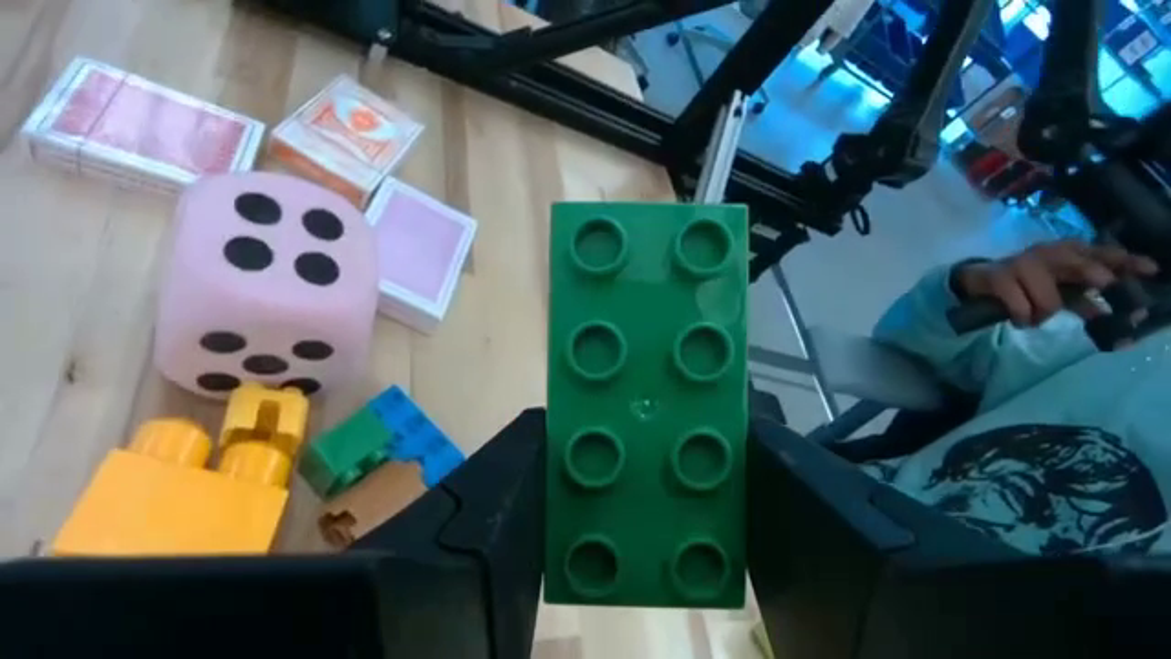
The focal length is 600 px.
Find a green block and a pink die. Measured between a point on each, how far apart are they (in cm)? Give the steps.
Green block: pixel (648, 259), depth: about 9.4 cm
Pink die: pixel (269, 284), depth: about 23.1 cm
Difference across the image: about 13.5 cm
Depth difference = 23.1 - 9.4 = 13.7 cm
Straight-line distance = sqrt(difference across the image^2 + depth difference^2) = sqrt(13.5^2 + 13.7^2) = 19.2 cm
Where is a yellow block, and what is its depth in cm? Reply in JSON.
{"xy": [156, 509], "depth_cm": 21.3}
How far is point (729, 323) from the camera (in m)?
0.093
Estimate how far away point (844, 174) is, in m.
0.723
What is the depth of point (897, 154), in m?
0.664
